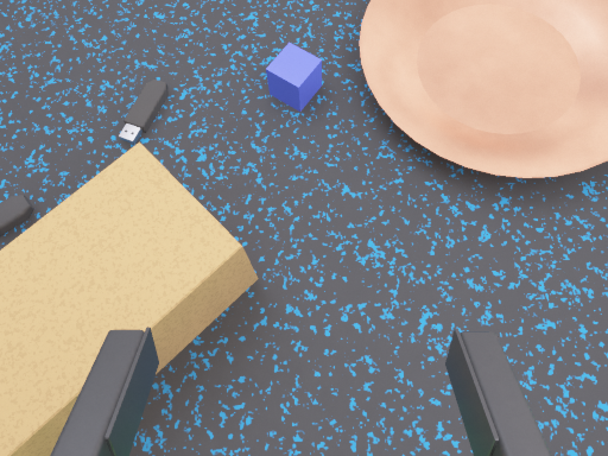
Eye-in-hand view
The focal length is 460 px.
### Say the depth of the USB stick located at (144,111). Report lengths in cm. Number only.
33.7

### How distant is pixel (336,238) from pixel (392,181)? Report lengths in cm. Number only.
5.7

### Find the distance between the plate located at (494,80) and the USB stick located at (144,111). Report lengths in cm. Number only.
25.8

